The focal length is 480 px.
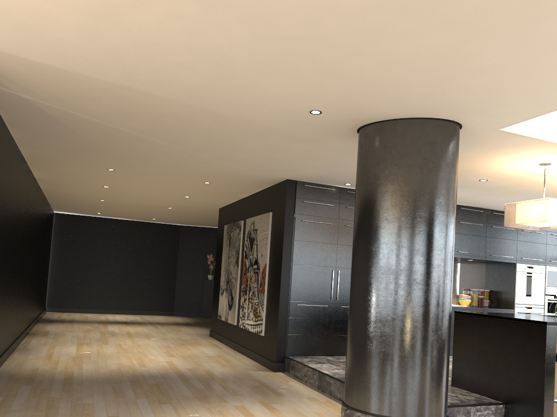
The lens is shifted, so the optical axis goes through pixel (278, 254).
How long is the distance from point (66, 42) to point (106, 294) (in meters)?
11.4

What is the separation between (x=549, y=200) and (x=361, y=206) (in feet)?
6.78

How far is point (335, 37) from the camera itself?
282 centimetres

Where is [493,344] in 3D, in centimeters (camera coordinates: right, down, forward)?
(220, 92, 492)

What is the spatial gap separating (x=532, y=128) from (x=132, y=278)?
11697 mm

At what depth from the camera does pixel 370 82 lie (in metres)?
3.41

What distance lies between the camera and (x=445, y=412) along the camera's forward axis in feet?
13.2

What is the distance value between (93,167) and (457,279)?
6.46 m

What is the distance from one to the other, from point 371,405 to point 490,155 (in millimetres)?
2901

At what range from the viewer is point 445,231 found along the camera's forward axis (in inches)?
159

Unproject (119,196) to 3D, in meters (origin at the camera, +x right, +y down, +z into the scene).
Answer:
(-3.14, -1.15, 9.51)

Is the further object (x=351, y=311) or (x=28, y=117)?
(x=28, y=117)

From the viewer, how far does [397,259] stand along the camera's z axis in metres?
4.03

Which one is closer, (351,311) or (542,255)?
(351,311)

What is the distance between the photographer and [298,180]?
22.7 ft

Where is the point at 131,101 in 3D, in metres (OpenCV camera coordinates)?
(-1.25, -1.31, 4.10)

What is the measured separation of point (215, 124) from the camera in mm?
4589

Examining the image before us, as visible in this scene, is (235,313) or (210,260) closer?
(235,313)

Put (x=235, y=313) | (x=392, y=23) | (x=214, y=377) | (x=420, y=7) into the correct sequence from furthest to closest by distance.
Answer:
(x=235, y=313), (x=214, y=377), (x=392, y=23), (x=420, y=7)

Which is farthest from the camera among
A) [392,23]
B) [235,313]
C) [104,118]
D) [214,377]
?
[235,313]

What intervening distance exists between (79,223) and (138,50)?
11280 mm

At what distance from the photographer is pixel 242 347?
8.05m

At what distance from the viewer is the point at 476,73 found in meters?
3.16
